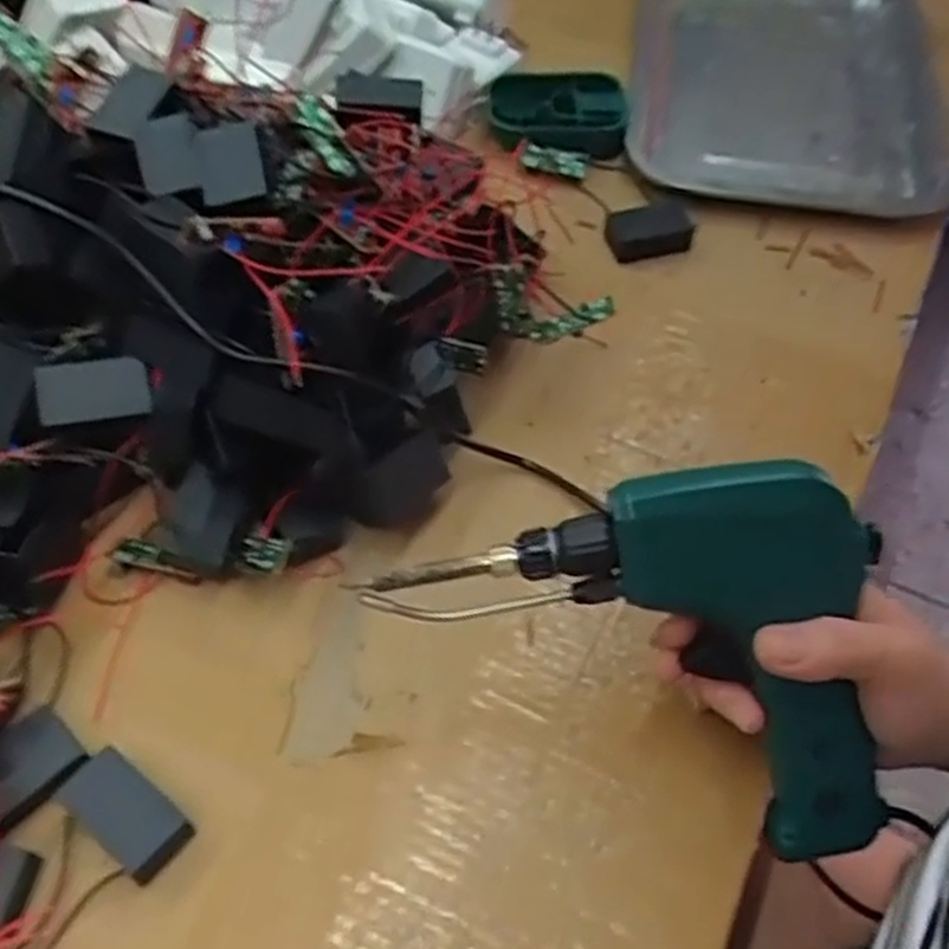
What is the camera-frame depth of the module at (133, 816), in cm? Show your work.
Opposite edges: (79, 767), (172, 858)
True size parallel to the image plane ≈ 5.0 cm
Apparent size = sqrt((172 - 79)^2 + (858 - 767)^2) = 130 px
Focal length ≈ 930 px
Distance from the camera = focal length * true size / apparent size = 930 * 5.0 / 130 = 35.8 cm
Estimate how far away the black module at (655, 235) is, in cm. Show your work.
Opposite edges: (605, 241), (694, 223)
True size parallel to the image plane ≈ 5.5 cm
Apparent size = sqrt((694 - 605)^2 + (241 - 223)^2) = 91 px
Distance from the camera = focal length * true size / apparent size = 930 * 5.5 / 91 = 56.2 cm
